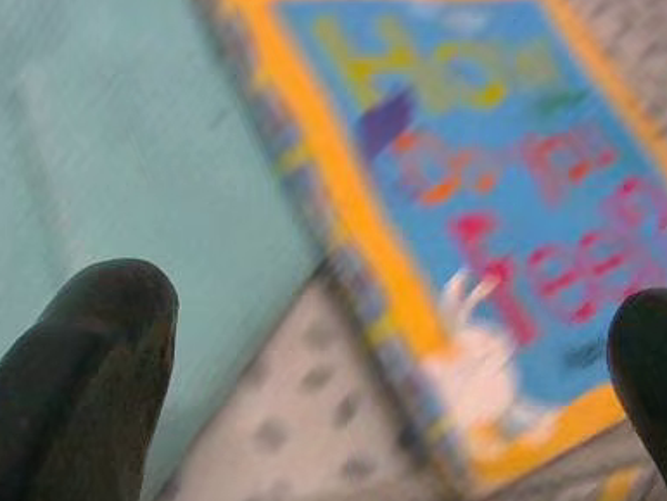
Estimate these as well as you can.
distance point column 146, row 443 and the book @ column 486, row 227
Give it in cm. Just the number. 15.6
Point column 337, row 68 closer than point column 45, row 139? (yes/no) no
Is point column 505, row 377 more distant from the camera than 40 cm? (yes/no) no
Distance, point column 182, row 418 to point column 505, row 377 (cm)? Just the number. 9.0
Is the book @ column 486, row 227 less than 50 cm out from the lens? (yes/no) yes
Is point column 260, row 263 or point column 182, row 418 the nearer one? point column 182, row 418
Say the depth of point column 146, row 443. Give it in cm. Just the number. 9.2
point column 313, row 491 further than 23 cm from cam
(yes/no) no
